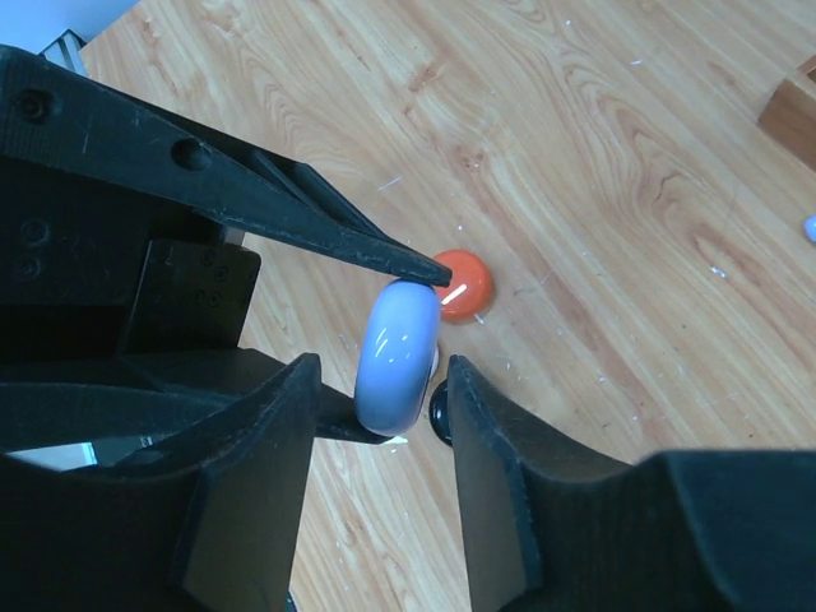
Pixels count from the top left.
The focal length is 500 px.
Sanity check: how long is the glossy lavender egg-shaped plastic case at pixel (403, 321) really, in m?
~0.045 meters
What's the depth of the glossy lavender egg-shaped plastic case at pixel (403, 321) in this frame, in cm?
~13.6 centimeters
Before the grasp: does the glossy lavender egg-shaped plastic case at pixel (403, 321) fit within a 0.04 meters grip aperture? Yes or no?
yes
